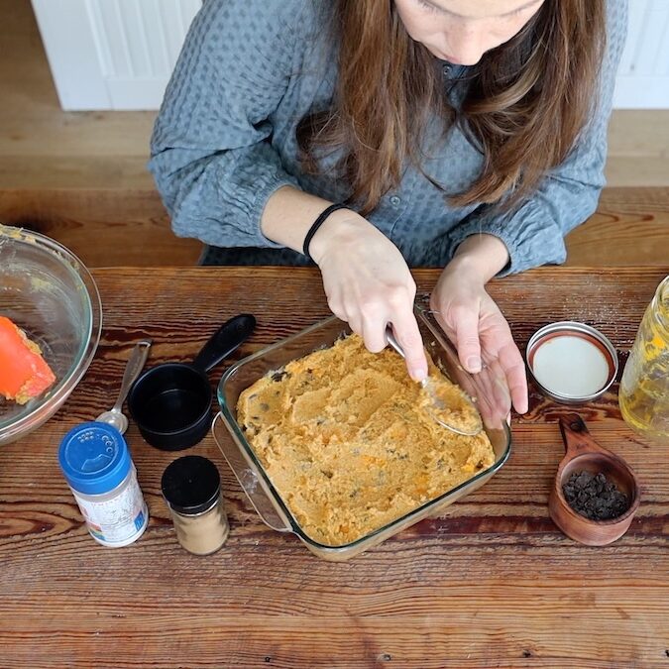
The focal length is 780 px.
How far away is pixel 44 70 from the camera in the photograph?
114 inches

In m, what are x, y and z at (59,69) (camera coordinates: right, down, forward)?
(-0.91, -0.87, 2.58)

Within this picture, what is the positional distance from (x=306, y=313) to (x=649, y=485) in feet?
1.85

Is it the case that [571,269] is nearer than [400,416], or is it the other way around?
[400,416]

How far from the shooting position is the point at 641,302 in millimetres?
1281

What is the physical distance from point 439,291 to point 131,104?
1.89 m

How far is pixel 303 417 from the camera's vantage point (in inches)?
43.5

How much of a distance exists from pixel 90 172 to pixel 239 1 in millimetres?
1609

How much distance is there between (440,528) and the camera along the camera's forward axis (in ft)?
3.43

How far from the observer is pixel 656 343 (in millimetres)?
1057

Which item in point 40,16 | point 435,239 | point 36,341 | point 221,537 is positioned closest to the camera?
point 221,537

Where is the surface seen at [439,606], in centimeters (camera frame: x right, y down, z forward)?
(13, 34, 98)

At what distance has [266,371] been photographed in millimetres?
1150

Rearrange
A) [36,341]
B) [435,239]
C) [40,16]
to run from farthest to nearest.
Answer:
[40,16] > [435,239] > [36,341]

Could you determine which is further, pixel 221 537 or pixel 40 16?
pixel 40 16

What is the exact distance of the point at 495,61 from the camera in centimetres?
116

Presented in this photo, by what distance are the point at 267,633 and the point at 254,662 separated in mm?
36

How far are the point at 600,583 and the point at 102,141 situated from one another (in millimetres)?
2262

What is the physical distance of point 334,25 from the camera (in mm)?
1142

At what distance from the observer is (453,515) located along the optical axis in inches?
41.6

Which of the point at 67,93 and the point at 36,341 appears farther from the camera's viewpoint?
the point at 67,93

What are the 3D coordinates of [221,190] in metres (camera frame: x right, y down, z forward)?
(-0.18, -0.23, 1.26)

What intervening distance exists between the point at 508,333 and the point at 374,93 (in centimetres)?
40
